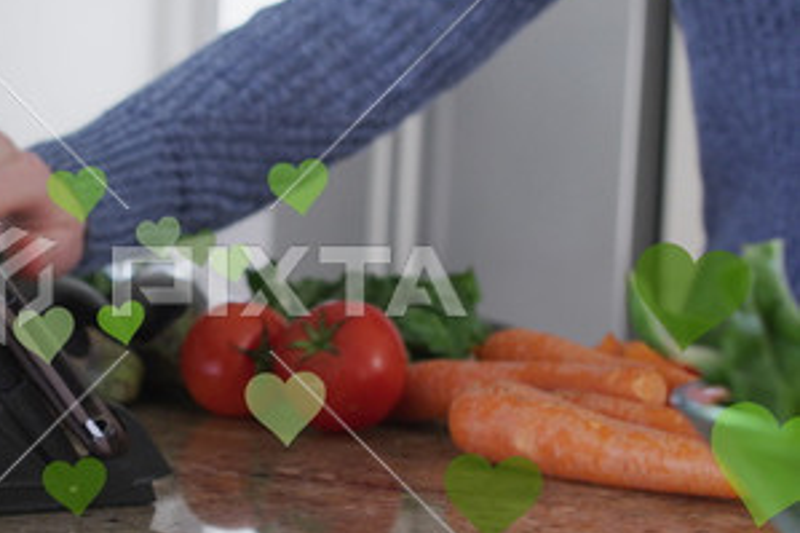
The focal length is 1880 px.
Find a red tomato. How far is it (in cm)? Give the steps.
Location: (346, 362)
Edges: (303, 317), (391, 408)
Size in the image = √((391 - 303)² + (408 - 317)²) = 127 px
Physical size ≈ 7.2 cm
Depth = focal length × physical size / size in the image = 1880 × 7.2 / 127 = 106.6 cm
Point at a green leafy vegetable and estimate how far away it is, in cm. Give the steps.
Location: (413, 320)
Edges: (250, 277), (488, 328)
Size in the image = √((488 - 250)² + (328 - 277)²) = 243 px
Physical size ≈ 15.8 cm
Depth = focal length × physical size / size in the image = 1880 × 15.8 / 243 = 122.2 cm
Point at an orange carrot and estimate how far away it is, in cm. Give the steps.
Location: (581, 443)
Edges: (453, 411), (731, 488)
Size in the image = √((731 - 453)² + (488 - 411)²) = 288 px
Physical size ≈ 14.4 cm
Depth = focal length × physical size / size in the image = 1880 × 14.4 / 288 = 94.0 cm
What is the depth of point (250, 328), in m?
1.13
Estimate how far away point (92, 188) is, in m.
1.08
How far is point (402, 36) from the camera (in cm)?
115.7
